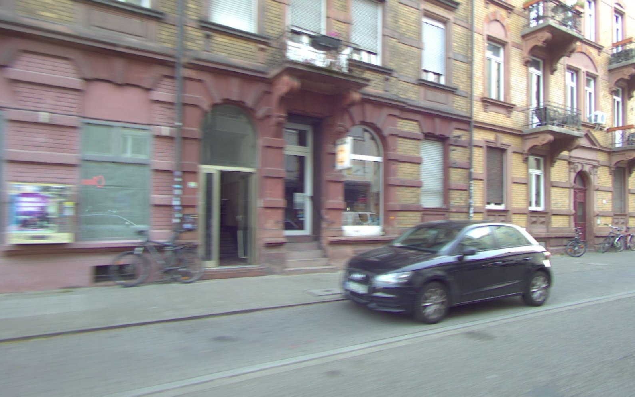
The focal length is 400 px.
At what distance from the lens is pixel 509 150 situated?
1451cm

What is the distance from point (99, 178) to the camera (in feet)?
24.9

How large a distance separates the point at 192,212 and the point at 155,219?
2.39 ft

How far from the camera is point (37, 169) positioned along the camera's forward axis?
704 cm

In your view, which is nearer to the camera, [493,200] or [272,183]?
[272,183]

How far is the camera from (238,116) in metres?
11.2

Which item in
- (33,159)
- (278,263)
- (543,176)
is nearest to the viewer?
(33,159)

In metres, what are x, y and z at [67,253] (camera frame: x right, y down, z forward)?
(-4.64, 0.99, 7.22)

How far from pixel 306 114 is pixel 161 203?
4233 millimetres

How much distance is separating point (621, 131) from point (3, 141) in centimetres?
2352

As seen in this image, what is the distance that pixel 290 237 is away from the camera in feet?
33.8

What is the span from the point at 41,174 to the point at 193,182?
2.70 metres

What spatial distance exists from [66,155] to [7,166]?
91 cm

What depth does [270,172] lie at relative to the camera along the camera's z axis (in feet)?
30.5

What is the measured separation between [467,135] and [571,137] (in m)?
4.86

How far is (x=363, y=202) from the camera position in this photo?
12.3 metres

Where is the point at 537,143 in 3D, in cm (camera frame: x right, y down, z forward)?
(789, -191, 1435)

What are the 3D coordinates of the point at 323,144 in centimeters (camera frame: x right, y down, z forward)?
(16, -134, 1021)

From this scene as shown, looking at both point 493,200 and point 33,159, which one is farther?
point 493,200

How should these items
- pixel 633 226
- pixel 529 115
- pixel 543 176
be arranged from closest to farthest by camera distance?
pixel 529 115 < pixel 543 176 < pixel 633 226

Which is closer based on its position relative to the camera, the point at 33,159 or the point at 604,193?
the point at 33,159

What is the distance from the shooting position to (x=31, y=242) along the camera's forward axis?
6822 mm

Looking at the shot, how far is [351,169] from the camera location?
11.7 metres
